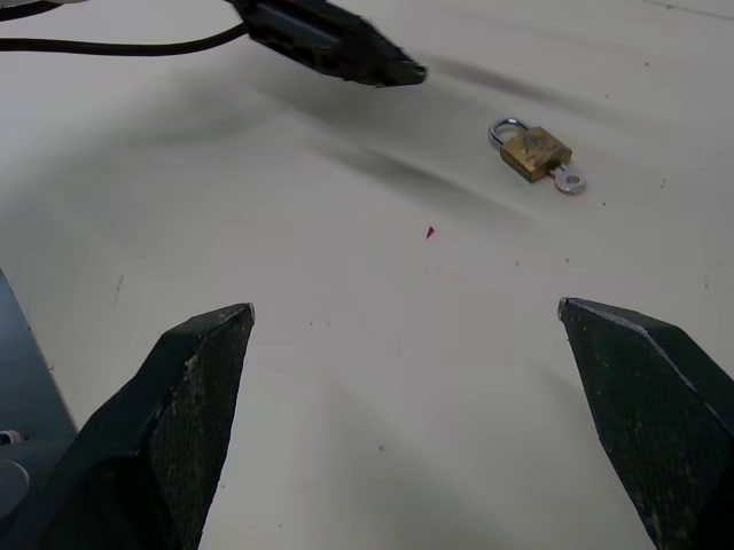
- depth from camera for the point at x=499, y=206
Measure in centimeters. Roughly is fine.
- Roughly 20 centimeters
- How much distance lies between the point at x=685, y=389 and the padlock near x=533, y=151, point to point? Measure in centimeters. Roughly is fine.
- Roughly 16 centimeters
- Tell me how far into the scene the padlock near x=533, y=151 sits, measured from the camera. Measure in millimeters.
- Roughly 203 millimeters
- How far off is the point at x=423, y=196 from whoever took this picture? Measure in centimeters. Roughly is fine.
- Roughly 21 centimeters
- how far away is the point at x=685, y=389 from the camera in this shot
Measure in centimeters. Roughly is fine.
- Roughly 6 centimeters
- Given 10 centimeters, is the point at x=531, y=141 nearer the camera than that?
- No
